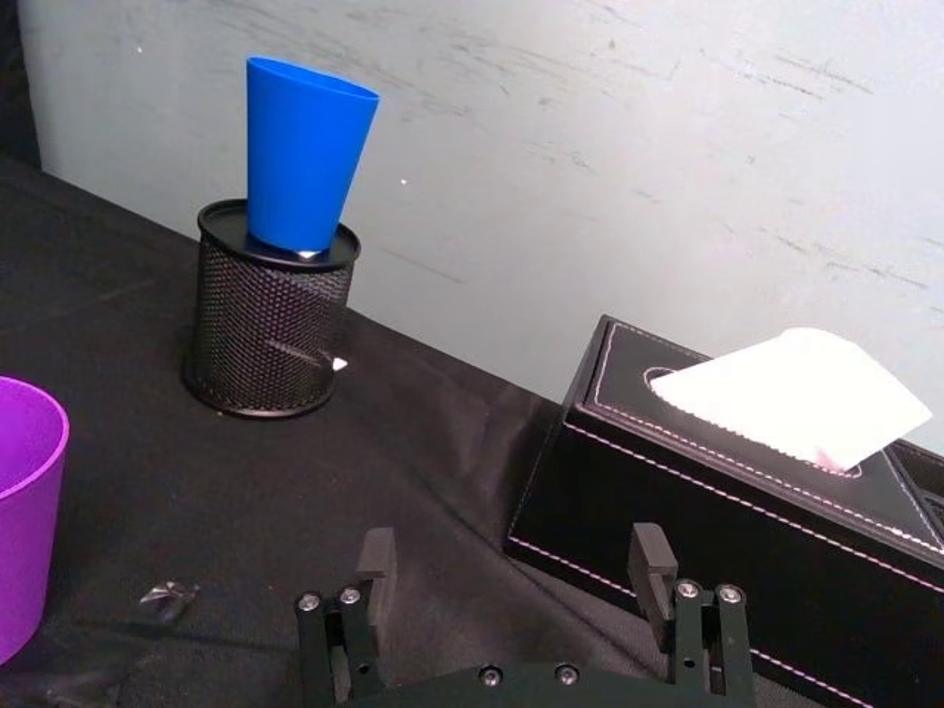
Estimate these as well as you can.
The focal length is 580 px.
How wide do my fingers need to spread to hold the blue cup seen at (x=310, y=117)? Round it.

5cm

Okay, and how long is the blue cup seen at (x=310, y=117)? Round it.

9cm

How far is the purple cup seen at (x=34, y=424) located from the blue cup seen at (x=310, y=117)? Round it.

16cm

